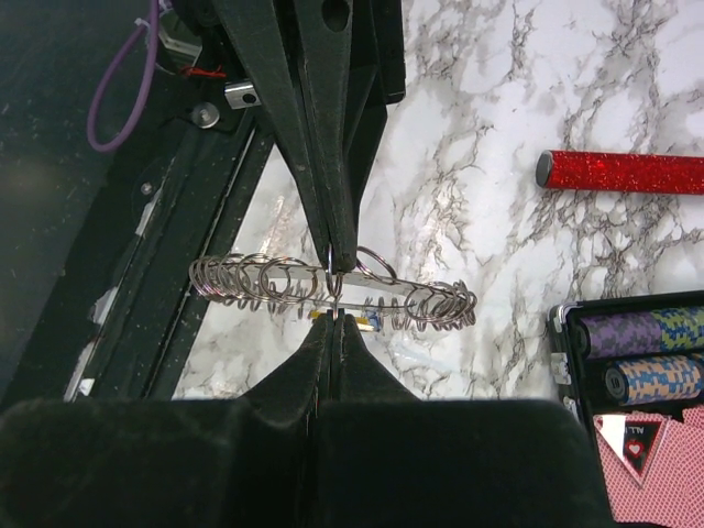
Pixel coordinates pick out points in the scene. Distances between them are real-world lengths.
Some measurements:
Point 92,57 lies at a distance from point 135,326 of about 12.2 inches.
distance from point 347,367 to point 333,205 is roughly 2.5 inches
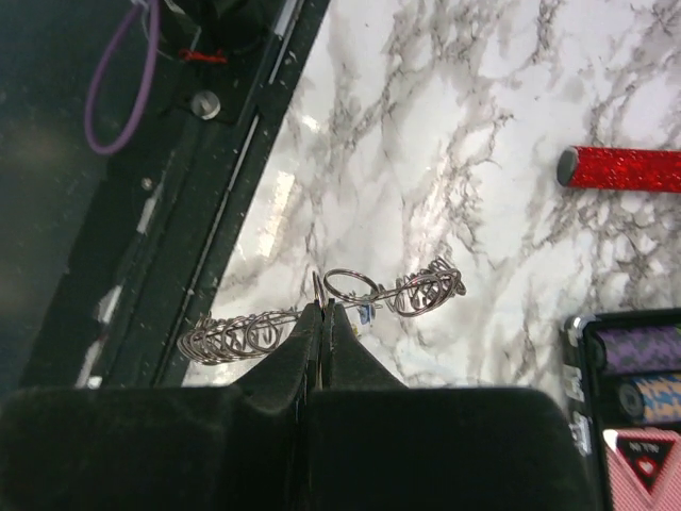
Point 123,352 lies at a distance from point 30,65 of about 12.7 inches.
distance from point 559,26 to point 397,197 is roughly 9.9 inches
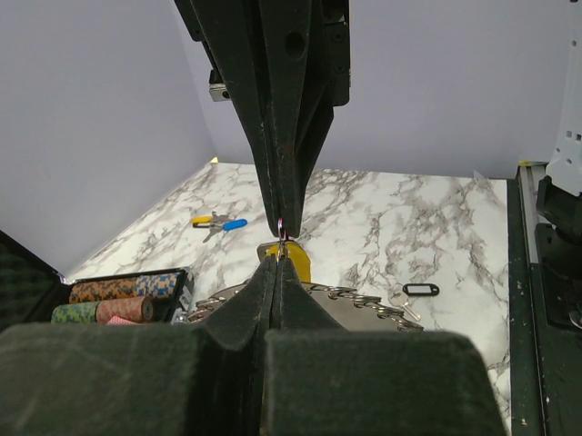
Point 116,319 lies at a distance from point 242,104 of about 17.4 inches.
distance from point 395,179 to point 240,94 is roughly 25.3 inches
